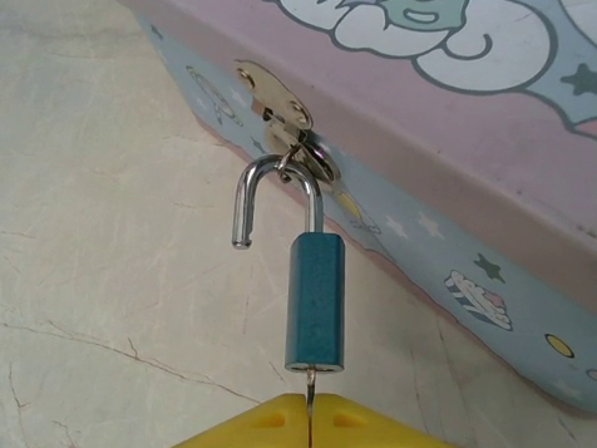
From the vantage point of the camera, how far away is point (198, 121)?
0.613ft

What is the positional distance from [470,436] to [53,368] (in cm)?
12.4

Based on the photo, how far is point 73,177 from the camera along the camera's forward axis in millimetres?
193

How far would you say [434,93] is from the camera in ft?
0.24

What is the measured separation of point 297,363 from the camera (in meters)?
0.09

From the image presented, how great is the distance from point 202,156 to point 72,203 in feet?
0.17

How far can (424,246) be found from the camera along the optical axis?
10.2cm

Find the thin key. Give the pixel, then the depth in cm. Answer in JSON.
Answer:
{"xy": [310, 389], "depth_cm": 8.9}

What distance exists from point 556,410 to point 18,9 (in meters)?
0.31

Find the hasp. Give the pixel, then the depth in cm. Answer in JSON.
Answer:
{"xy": [277, 109], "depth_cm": 10.3}

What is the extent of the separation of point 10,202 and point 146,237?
0.07m

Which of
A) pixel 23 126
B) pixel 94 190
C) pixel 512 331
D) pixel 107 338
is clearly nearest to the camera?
pixel 512 331

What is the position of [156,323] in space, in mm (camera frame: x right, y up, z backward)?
(-44, -31, -152)

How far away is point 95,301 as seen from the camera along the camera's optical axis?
0.529 feet

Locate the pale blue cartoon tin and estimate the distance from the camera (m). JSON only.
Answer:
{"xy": [509, 160], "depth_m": 0.066}

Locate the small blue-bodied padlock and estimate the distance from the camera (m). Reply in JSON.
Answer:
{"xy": [315, 300], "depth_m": 0.091}

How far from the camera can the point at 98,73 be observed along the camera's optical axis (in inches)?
8.76

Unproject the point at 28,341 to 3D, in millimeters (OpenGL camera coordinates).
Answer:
(-88, -39, -160)

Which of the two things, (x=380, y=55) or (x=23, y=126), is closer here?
(x=380, y=55)

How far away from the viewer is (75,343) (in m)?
0.15

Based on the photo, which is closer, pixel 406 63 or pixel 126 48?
pixel 406 63
